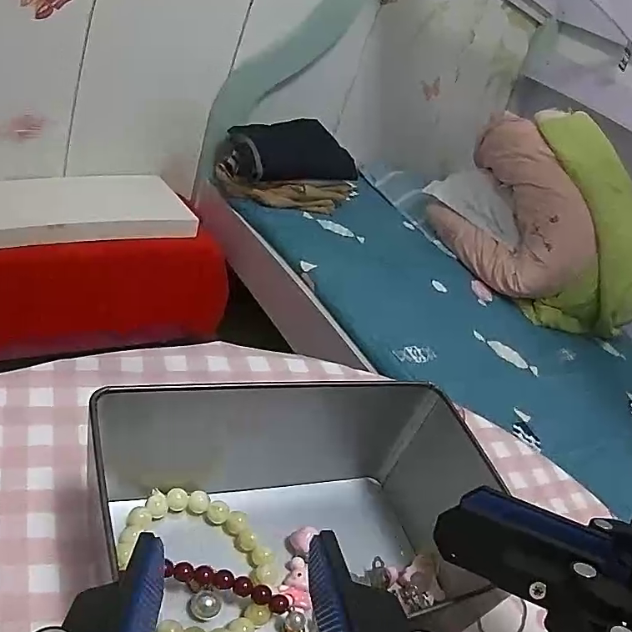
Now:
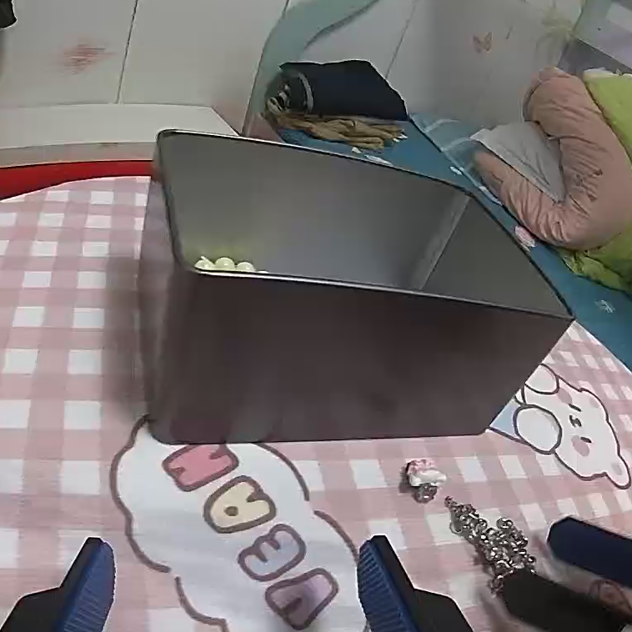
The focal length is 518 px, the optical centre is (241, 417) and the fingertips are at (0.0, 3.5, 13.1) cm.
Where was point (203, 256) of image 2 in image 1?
[151, 491]
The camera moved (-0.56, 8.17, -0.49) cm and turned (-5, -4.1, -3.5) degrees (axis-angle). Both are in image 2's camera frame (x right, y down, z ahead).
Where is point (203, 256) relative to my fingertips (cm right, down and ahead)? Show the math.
Match in image 1: (151, 491)
Lens distortion: small
Corrected for the turn = (151, 491) rotated by (5, 4.1, 3.5) degrees = (186, 440)
Shift in y = 440 - 256 = 184 px
Pixels from centre = 440 - 417 = 23 px
Depth = (focal length * move down - pixels from centre * move ahead) / shift = (518 * 8.17 - 23 * (-0.49)) / 184 = (4232.06 - (-11.27)) / 184 = 4243.33 / 184 = 23.1 cm
Right of the camera: about -1.7 cm
Down from the camera: about -7.4 cm
Offset = (right, down, depth) - fingertips = (-1.7, -7.4, 23.1) - (0.0, 3.5, 13.1) = (-1.7, -10.9, 10.0) cm
If I closed now, would that point be between the fingertips? no
